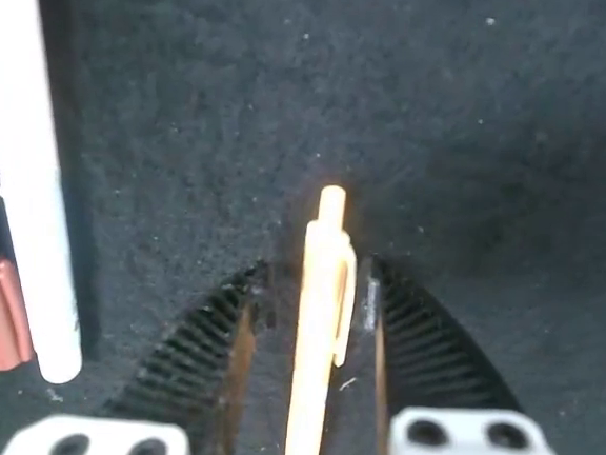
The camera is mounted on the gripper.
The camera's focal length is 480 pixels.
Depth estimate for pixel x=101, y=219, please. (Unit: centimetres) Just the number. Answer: 12.4
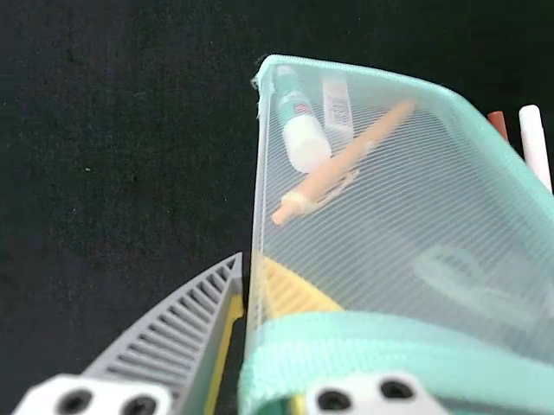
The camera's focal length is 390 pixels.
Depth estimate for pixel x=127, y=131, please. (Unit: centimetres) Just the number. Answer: 25.3
